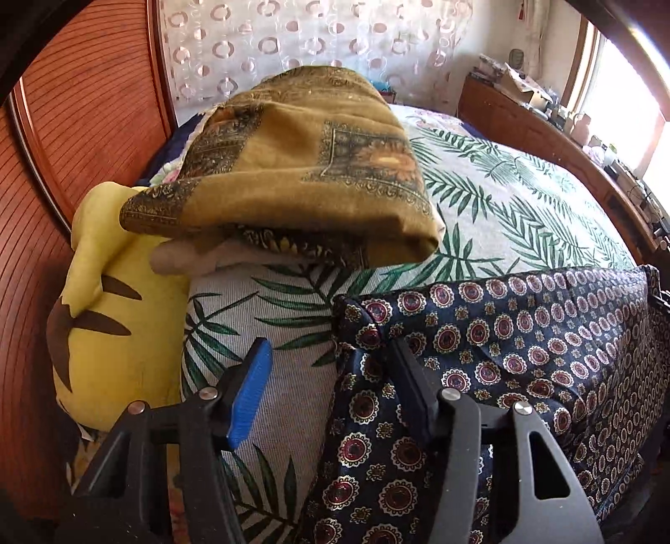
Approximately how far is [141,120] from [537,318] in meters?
1.083

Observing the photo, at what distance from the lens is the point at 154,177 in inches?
20.75

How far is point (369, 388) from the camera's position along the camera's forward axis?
3.88 inches

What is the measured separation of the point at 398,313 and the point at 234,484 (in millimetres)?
110

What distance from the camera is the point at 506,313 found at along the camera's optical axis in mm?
121

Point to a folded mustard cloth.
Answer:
(301, 167)

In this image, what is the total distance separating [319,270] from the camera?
0.149 meters

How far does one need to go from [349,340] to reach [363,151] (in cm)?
11.6

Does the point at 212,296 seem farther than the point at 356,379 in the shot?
Yes

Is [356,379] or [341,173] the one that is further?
[341,173]

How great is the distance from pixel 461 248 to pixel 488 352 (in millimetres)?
78

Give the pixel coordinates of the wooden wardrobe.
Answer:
(63, 146)

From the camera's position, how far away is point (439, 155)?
9.53 inches

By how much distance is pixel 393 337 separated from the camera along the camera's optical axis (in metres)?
0.108

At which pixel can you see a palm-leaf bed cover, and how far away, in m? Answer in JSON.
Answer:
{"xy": [503, 201], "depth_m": 0.205}

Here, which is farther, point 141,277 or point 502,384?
point 141,277

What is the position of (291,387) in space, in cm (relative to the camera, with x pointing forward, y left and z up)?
(11.2, 1.7, -4.8)

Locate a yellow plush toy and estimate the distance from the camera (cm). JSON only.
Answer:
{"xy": [113, 327], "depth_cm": 20.5}

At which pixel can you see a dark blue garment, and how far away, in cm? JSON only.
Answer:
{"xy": [524, 334], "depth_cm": 11.8}

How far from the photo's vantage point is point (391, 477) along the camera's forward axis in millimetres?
80

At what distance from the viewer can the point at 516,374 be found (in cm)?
10.8

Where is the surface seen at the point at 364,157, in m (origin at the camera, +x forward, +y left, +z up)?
(0.143, -0.022, 0.075)
